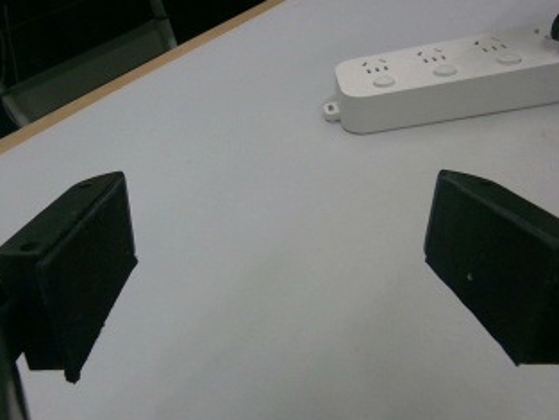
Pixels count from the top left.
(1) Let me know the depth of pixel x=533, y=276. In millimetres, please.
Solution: 77mm
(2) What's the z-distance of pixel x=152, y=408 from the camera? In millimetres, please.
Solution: 164mm
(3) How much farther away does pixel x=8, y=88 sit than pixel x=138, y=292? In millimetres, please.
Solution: 1403mm
